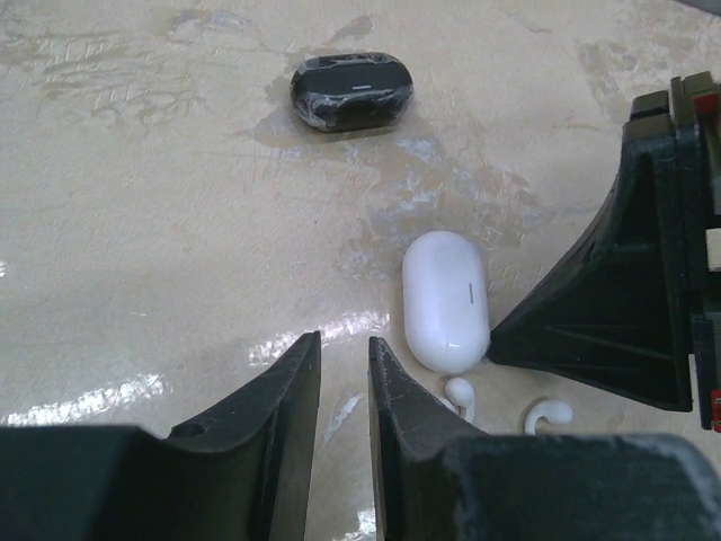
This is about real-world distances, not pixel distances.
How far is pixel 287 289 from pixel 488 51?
0.677 feet

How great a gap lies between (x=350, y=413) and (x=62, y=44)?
0.23 metres

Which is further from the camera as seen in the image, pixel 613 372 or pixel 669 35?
pixel 669 35

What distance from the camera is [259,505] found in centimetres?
6.6

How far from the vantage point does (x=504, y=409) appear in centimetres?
20.7

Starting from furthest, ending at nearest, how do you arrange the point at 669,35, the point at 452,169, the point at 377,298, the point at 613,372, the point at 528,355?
the point at 669,35 → the point at 452,169 → the point at 377,298 → the point at 528,355 → the point at 613,372

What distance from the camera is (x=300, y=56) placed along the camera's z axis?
0.821 feet

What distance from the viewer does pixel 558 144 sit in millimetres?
269

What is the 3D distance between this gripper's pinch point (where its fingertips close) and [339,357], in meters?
0.05

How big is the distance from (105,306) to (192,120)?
10.2cm

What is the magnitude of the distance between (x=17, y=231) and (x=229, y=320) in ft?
0.32

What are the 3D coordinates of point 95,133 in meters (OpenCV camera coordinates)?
(-0.131, -0.068, 0.210)

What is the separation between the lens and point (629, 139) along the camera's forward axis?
116 millimetres

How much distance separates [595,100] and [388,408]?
0.29 meters

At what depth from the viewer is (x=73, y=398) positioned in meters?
0.17

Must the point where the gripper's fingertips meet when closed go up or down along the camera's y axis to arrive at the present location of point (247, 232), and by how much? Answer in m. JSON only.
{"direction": "up", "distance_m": 0.044}

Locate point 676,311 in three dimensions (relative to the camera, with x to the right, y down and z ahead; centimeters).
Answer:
(9.2, 1.1, 12.9)

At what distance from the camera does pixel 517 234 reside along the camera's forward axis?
0.791ft

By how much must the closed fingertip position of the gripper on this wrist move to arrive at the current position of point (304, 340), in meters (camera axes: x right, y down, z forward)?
(-0.011, -0.004, -0.014)

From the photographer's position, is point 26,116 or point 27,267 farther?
point 26,116

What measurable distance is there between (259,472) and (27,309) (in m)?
0.17

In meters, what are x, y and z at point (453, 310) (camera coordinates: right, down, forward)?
(0.038, 0.016, 0.194)

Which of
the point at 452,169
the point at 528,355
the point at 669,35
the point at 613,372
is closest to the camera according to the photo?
the point at 613,372

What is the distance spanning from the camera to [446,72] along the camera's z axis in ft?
0.88

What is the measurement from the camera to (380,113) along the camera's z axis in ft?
0.75

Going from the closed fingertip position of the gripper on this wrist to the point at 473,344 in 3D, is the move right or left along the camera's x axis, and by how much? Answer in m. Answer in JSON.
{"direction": "right", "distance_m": 0.054}

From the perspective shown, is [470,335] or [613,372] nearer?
[613,372]
